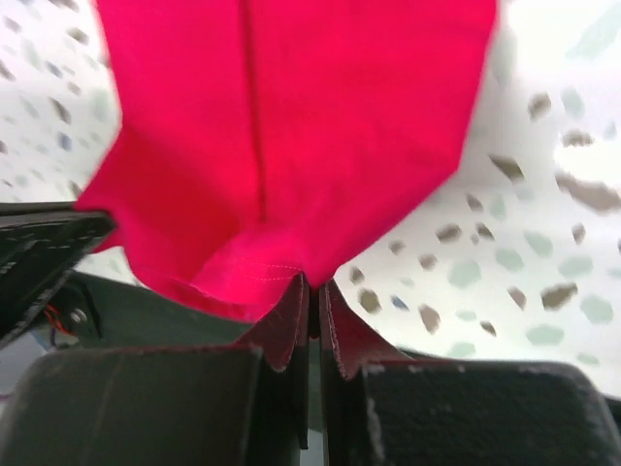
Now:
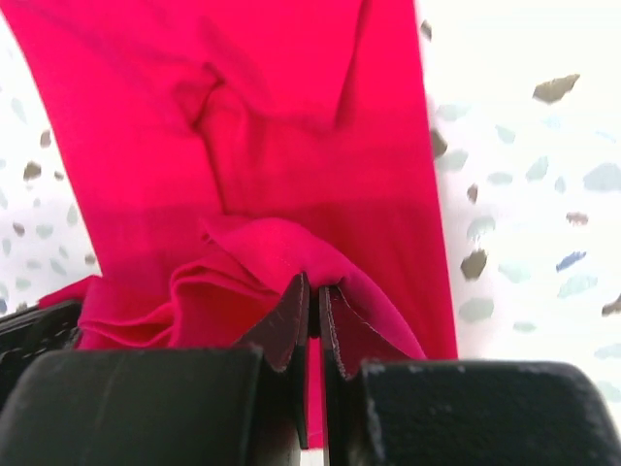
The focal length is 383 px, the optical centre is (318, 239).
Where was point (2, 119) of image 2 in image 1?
out of view
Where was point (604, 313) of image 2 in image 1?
out of view
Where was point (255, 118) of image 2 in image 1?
out of view
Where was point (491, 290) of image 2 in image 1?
out of view
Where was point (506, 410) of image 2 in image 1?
on the gripper
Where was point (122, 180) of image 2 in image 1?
out of view
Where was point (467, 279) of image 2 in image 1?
out of view
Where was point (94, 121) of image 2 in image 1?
out of view
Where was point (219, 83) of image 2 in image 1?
out of view
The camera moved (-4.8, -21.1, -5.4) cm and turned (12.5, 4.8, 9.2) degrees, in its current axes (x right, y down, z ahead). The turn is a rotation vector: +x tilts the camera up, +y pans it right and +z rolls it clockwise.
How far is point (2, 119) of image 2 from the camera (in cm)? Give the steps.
In image 1: out of view, so can't triangulate
Depth: about 26.1 cm
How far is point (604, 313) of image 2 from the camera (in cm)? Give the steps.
In image 1: out of view, so can't triangulate
Depth: about 19.7 cm
